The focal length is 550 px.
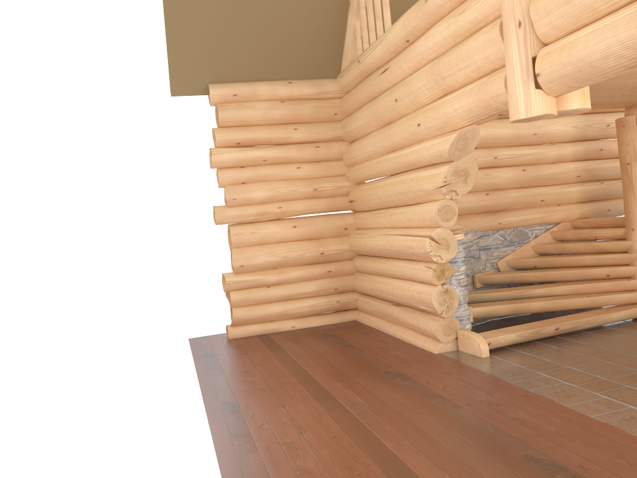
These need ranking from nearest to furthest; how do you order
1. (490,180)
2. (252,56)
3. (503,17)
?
(503,17), (490,180), (252,56)

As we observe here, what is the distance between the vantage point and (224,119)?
936 cm

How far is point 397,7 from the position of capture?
31.0 feet

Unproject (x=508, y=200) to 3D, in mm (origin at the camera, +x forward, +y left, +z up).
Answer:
(8764, -3019, 608)

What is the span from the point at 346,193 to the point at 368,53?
8.55 feet

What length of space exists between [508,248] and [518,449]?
5253mm

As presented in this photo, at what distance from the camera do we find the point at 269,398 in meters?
6.02

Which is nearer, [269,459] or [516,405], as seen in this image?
[269,459]

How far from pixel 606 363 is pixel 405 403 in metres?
2.36

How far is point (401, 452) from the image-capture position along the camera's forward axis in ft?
14.2

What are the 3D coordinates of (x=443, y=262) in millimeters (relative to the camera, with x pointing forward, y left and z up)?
(7110, -1615, -301)

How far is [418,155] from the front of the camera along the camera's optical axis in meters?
7.15

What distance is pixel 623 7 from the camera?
4068 mm

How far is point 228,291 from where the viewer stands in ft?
31.4

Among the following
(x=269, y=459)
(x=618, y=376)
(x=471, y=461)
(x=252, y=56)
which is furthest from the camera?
(x=252, y=56)

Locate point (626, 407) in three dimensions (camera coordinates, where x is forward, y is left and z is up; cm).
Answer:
(475, -265, -145)

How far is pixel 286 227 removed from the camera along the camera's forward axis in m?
9.77

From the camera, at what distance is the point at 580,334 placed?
7385 millimetres

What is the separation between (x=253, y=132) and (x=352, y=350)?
4.11 metres

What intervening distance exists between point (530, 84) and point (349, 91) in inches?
208

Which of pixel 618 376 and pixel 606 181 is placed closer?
pixel 618 376

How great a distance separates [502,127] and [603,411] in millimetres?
5153

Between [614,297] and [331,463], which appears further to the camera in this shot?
[614,297]
